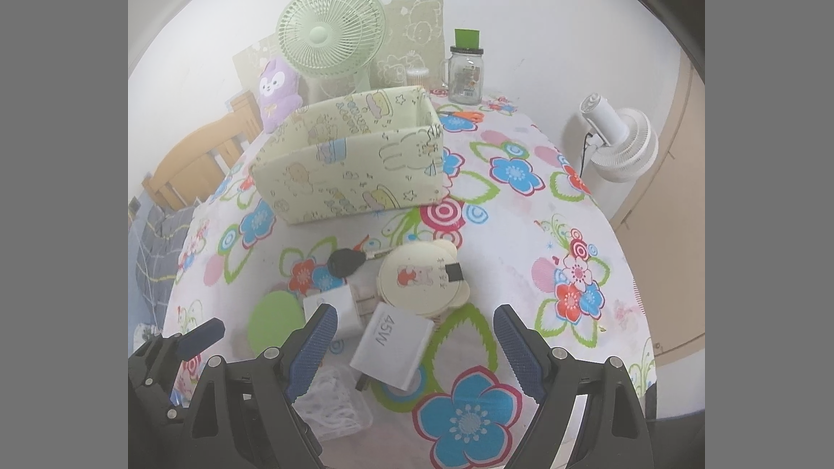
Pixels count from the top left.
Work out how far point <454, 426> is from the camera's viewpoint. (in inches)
~5.0 inches
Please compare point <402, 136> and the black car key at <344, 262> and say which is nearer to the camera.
Point <402, 136>
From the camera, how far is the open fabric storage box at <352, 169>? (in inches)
~7.4 inches
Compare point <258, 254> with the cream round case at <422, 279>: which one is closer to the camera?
The cream round case at <422, 279>
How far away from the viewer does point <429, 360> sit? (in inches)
~6.3 inches
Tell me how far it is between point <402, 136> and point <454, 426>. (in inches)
~9.4 inches
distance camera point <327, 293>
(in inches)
~6.8 inches
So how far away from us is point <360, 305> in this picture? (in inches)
~7.5 inches
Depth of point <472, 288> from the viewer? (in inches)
~7.6 inches
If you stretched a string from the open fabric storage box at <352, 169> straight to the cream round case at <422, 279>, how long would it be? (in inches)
~4.7 inches
